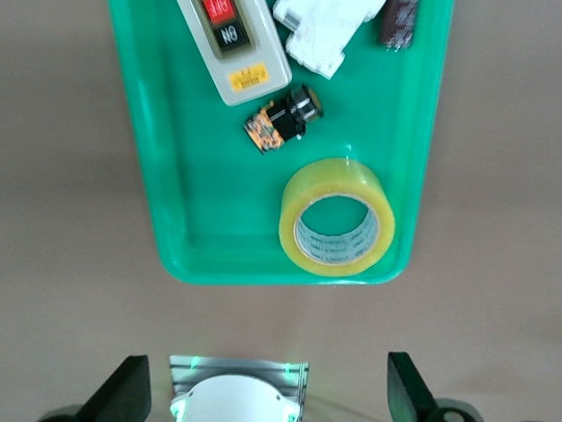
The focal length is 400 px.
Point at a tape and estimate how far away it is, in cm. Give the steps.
Position in the image: (347, 254)
Edges: (337, 158), (337, 275)
Size in the image = 275 − 158 = 117 px
Actual size ≈ 11.9 cm
Distance = focal length × actual size ÷ size in the image = 400 × 11.9 ÷ 117 = 40.7 cm
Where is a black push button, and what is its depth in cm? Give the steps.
Position in the image: (232, 35)
Edges: (217, 41), (244, 30)
Size in the image = √((244 − 217)² + (41 − 30)²) = 29 px
Actual size ≈ 2.2 cm
Distance = focal length × actual size ÷ size in the image = 400 × 2.2 ÷ 29 = 30.3 cm
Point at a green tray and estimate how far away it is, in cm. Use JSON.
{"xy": [215, 189], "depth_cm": 41.6}
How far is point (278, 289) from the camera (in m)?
0.490
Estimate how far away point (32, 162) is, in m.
0.402
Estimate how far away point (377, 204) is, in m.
0.369
